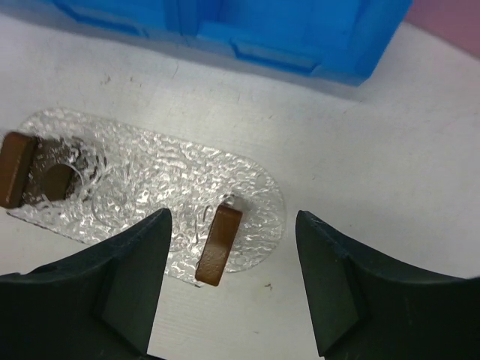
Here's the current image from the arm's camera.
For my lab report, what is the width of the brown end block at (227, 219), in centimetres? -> 1.8 cm.
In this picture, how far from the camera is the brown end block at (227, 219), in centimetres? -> 21.1 cm.
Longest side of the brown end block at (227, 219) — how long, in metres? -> 0.061 m.
